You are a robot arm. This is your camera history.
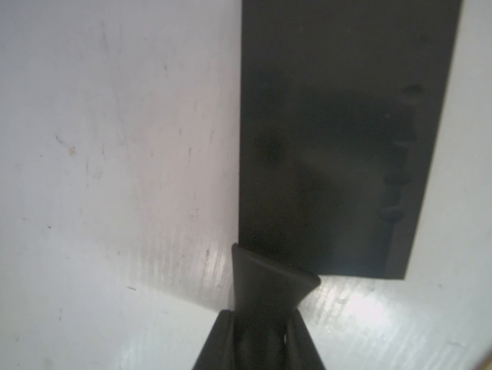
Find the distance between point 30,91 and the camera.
Looks like 0.080 m.
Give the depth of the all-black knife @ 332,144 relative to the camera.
Depth: 0.079 m.
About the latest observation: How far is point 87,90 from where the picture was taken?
Approximately 0.078 m.
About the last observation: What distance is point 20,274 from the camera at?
Its depth is about 0.101 m.
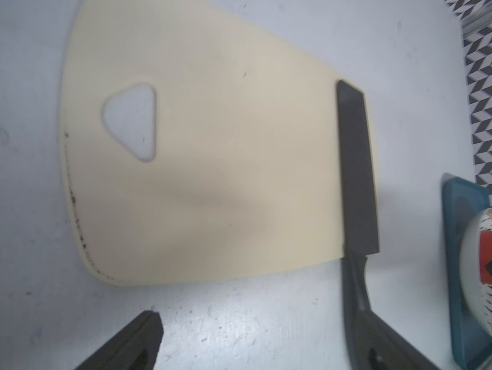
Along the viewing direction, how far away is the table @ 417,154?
About 0.362 m.
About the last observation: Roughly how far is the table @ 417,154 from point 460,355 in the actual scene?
Roughly 0.302 m.
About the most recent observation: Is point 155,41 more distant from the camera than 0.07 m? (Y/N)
Y
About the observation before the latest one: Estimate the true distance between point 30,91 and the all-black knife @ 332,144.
0.122 m
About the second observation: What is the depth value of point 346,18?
Somewhere near 0.300 m.
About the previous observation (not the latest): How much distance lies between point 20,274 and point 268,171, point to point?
My estimate is 0.138 m.
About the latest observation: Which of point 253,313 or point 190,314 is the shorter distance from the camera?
Point 190,314, I think.
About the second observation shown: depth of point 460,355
Depth: 0.339 m.
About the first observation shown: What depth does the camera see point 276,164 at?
The camera is 0.085 m from point 276,164.
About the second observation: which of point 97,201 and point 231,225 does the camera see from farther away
That would be point 231,225.
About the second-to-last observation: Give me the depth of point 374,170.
Around 0.079 m.
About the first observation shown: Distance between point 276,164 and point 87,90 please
I get 0.080 m.
